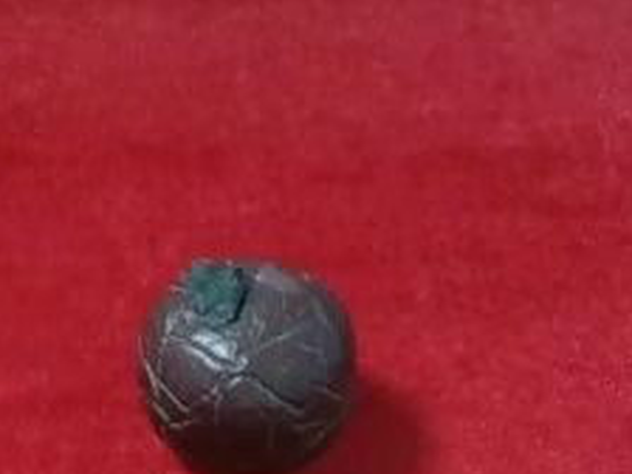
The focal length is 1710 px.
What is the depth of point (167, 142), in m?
0.562
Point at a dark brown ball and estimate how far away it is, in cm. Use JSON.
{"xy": [244, 342], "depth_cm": 43.7}
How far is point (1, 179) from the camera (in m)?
0.547
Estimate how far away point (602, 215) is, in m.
0.547
